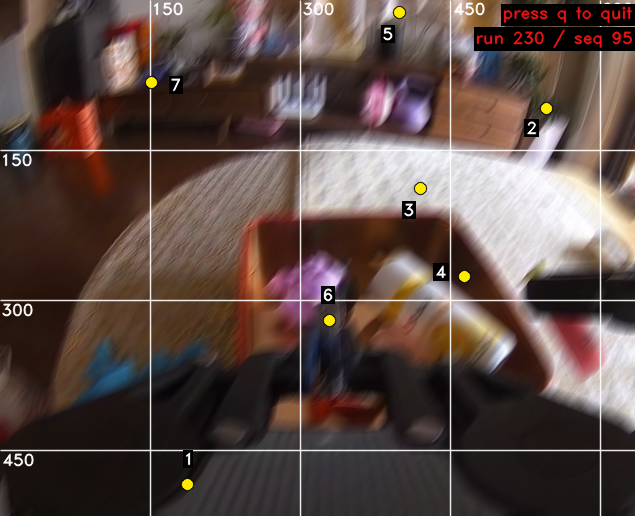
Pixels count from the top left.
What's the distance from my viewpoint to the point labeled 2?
I'd say 1325 mm.
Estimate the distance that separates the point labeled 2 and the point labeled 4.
They're about 1708 mm apart.
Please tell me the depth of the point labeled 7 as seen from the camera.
I'd estimate 1552 mm.
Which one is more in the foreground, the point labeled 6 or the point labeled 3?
The point labeled 6 is the nearer one.
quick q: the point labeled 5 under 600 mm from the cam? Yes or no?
No.
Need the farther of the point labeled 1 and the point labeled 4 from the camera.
The point labeled 4 sits farther back.
